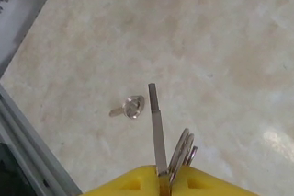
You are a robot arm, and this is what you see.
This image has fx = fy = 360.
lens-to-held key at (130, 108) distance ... 39.5cm
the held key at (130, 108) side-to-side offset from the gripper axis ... left by 2.9cm
